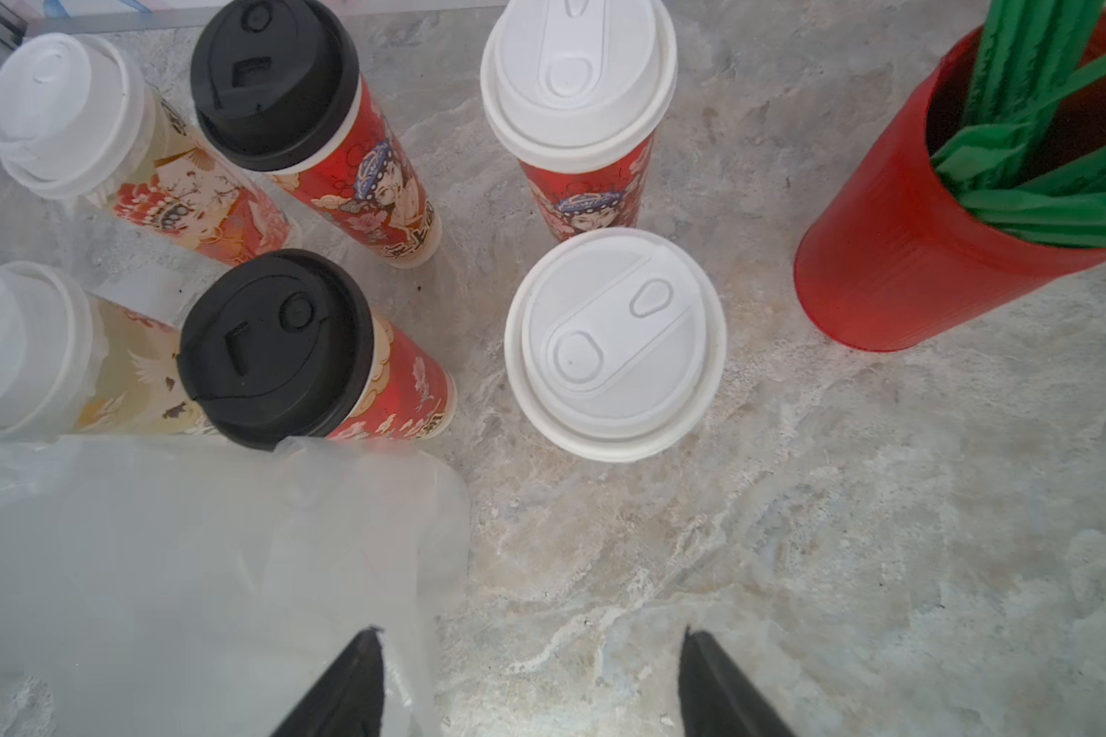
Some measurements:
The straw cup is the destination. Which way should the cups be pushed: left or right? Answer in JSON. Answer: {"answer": "right"}
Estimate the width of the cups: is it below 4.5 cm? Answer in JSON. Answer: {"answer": false}
